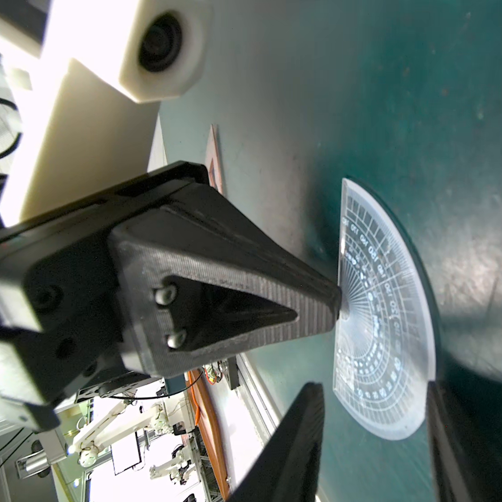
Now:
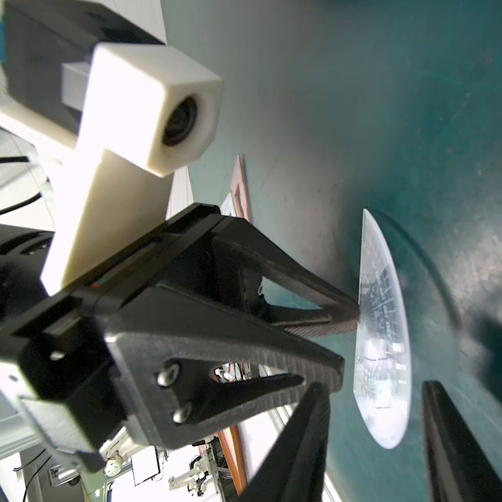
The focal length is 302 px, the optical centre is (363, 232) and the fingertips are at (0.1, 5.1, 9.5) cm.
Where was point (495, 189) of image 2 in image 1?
[500, 134]
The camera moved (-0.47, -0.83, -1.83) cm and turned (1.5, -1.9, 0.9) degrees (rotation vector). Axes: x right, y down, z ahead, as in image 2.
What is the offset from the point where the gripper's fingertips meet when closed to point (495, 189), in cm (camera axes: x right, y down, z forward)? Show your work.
Same point in image 1: (500, 134)
Lens distortion: small
Without the rotation = (500, 134) rotated by (-1.5, 1.9, -0.9) degrees = (510, 139)
Shift in y = 139 - 189 = -50 px
Pixels from centre = 139 - 232 = -93 px
Depth = (focal length · move down - pixels from centre · move ahead) / shift = (302 · (-0.83) - (-93) · (-1.83)) / (-50) = (-250.66 - 170.19) / (-50) = -420.85 / (-50) = 8.4 cm
Right of the camera = (x - centre x) · depth / focal length = (495 - 363) · 8.4 / 302 = 3.7 cm
Down from the camera = (y - centre y) · depth / focal length = (189 - 232) · 8.4 / 302 = -1.2 cm
Offset = (right, down, depth) - fingertips = (3.7, -1.2, 8.4) - (0.1, 5.1, 9.5) = (3.6, -6.3, -1.1) cm
Between the fingers? no
